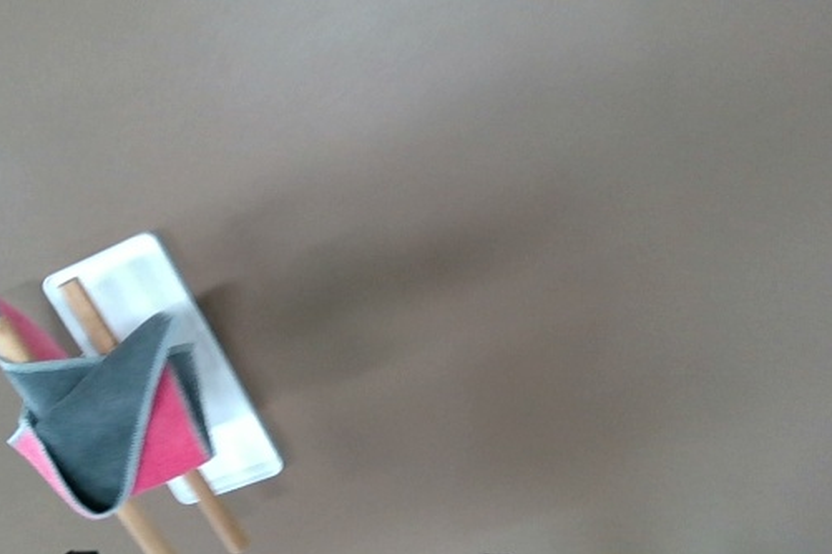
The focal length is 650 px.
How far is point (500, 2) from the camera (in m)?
0.422
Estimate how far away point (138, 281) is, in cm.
51.5
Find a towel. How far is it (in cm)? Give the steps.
Position in the image: (110, 425)
Edge pixels: (22, 411), (194, 369)
Size in the image = √((194 − 22)² + (411 − 369)²) = 177 px
Physical size ≈ 11.4 cm
Distance from the camera = focal length × physical size ÷ size in the image = 650 × 11.4 ÷ 177 = 41.9 cm
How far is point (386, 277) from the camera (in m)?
0.503
